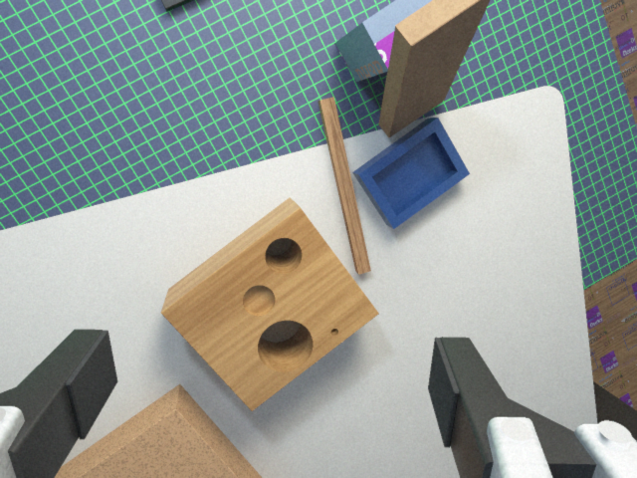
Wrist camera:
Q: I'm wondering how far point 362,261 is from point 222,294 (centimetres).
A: 12
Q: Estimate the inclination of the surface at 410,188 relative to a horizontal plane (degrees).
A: 0
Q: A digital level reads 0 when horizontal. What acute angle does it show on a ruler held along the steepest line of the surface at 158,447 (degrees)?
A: 0
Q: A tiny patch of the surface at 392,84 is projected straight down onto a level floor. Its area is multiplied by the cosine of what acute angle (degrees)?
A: 90
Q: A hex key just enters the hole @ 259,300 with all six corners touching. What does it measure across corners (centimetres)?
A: 2
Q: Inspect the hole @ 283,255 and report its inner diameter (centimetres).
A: 3
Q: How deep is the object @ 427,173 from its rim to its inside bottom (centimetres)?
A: 1
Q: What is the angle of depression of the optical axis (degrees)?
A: 73
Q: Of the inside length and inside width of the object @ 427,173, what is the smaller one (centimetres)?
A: 4
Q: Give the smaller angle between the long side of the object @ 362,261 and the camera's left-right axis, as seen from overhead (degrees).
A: 77
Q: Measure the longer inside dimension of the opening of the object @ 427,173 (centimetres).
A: 6
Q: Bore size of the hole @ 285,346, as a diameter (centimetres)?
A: 4
